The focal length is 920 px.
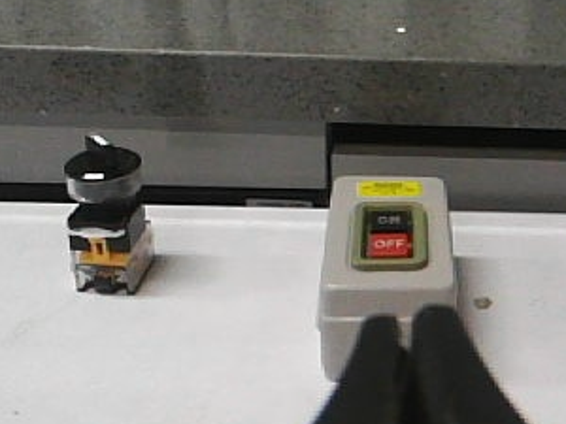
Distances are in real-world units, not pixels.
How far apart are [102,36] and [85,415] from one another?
217 mm

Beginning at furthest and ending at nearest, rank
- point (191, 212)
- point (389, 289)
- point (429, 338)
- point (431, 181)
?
1. point (191, 212)
2. point (431, 181)
3. point (389, 289)
4. point (429, 338)

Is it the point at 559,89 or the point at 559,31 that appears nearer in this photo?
the point at 559,89

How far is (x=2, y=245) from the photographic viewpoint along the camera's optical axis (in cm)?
52.4

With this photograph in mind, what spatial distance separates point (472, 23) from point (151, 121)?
19.2 cm

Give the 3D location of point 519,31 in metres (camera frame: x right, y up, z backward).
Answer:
(0.135, 0.103, -0.511)

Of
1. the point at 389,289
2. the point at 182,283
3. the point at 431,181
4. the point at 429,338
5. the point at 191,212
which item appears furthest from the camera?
the point at 191,212

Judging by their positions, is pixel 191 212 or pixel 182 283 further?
pixel 191 212

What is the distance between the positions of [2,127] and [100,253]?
0.136m

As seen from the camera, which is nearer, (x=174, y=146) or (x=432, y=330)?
(x=432, y=330)

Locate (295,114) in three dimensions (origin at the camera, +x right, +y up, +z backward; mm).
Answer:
(6, 53, -498)

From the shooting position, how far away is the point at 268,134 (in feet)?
1.693

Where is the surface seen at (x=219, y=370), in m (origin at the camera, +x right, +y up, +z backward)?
(-0.026, -0.067, -0.410)

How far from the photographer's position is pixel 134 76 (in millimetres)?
502

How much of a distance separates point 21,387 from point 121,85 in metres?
0.169

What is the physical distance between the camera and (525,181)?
50.5cm

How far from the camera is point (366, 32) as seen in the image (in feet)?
1.690

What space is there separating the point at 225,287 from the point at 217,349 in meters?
0.050

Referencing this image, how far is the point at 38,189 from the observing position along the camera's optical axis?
0.568m

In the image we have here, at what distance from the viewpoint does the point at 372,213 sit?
0.420 meters

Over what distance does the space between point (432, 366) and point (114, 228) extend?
360 millimetres

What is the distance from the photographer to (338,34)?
1.682 feet

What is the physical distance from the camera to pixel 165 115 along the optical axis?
0.512 m
